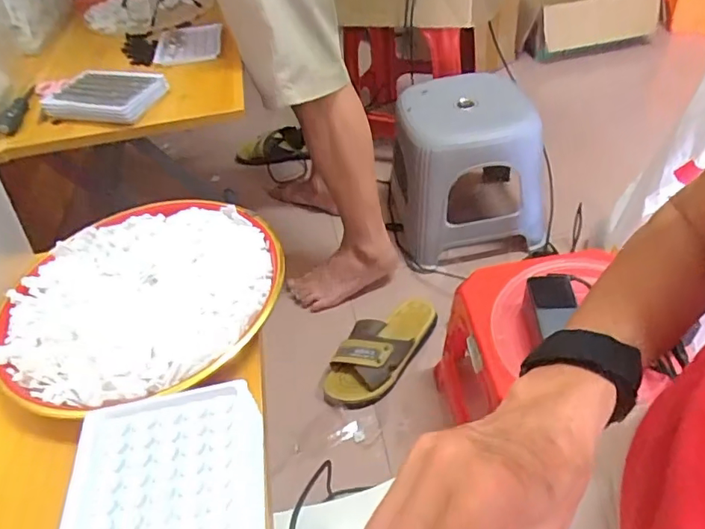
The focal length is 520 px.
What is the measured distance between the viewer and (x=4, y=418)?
37.1 centimetres

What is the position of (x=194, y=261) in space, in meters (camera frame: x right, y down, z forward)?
(-0.131, -0.002, 0.441)

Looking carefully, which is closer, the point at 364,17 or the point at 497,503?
the point at 497,503

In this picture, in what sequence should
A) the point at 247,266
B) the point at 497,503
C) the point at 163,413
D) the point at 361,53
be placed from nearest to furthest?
the point at 497,503, the point at 163,413, the point at 247,266, the point at 361,53

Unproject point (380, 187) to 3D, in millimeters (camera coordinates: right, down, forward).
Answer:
(72, -196, 1318)

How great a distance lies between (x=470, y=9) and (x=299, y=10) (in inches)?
22.02

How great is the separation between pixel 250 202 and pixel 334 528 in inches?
38.26

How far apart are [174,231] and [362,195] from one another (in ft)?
1.72

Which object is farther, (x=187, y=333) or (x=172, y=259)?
(x=172, y=259)

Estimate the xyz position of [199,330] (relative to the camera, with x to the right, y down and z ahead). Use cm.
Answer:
(-11.3, 4.9, 39.2)

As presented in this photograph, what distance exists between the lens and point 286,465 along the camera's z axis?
0.84 m

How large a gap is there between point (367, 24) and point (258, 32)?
1.767ft

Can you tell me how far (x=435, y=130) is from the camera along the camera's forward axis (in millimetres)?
1225

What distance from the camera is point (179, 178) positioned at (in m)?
1.19

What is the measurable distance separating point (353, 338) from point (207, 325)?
1.836ft

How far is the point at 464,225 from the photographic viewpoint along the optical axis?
1058 mm

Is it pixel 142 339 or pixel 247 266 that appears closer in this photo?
pixel 142 339

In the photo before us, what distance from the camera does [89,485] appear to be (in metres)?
0.30

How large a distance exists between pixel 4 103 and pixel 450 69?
0.99m

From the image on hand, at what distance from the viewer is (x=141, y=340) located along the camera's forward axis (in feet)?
1.26

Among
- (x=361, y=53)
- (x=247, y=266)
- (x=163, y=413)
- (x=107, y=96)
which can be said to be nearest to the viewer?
(x=163, y=413)

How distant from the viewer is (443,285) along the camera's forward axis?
1101 millimetres

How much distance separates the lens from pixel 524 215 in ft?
3.52
